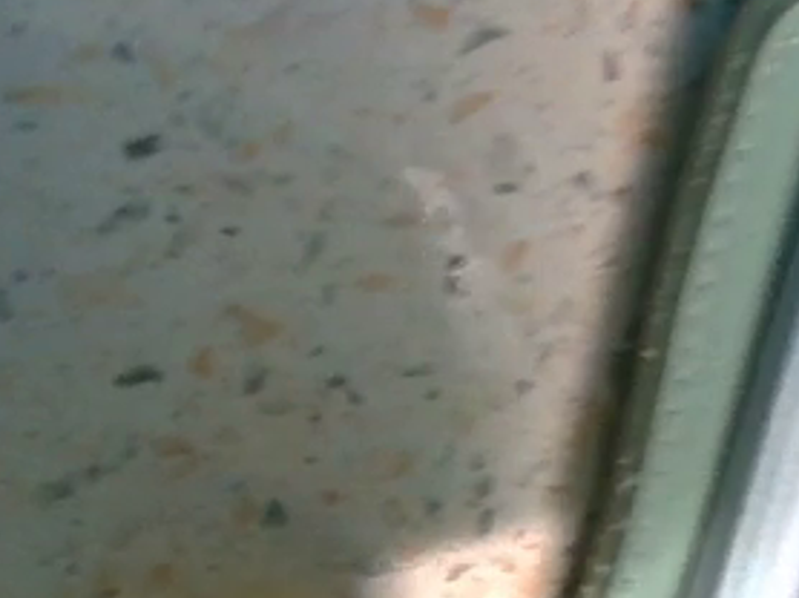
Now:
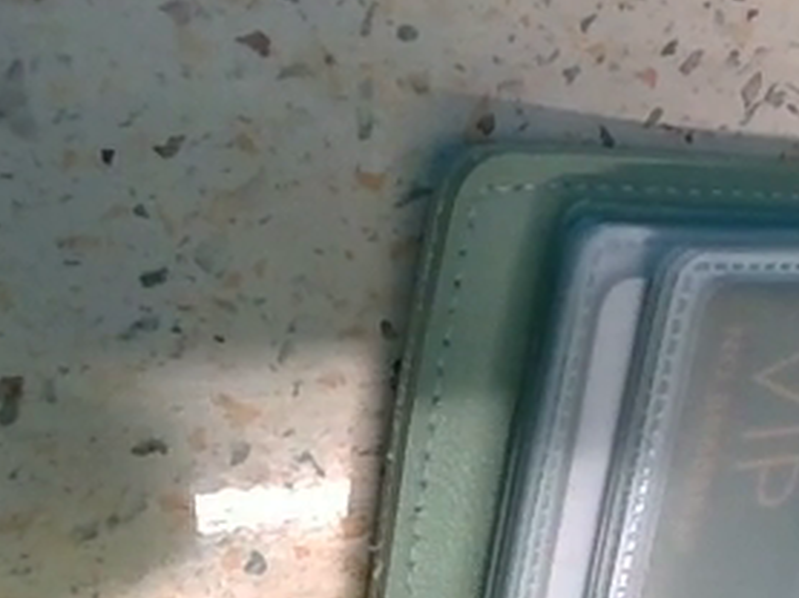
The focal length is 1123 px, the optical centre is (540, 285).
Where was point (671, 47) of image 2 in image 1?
out of view
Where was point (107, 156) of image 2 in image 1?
out of view
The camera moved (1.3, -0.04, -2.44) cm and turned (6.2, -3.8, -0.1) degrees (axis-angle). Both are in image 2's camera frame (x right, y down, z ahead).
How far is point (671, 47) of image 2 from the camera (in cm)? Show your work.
Match in image 1: out of view, so can't triangulate
Estimated depth ≈ 11.4 cm
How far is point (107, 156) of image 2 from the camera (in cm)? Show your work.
Match in image 1: out of view, so can't triangulate
Estimated depth ≈ 8.9 cm
